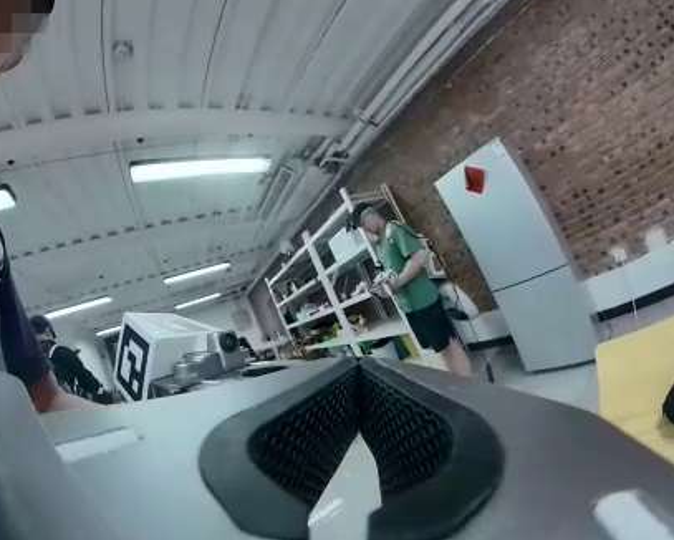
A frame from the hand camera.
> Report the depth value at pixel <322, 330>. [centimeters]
Around 353.0 cm
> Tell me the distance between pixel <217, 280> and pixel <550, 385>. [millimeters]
Around 5259 mm
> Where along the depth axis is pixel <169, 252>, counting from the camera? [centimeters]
Around 372.5 cm
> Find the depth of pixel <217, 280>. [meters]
Around 4.918 m
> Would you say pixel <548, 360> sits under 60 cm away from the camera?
No
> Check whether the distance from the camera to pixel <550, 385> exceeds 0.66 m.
Yes
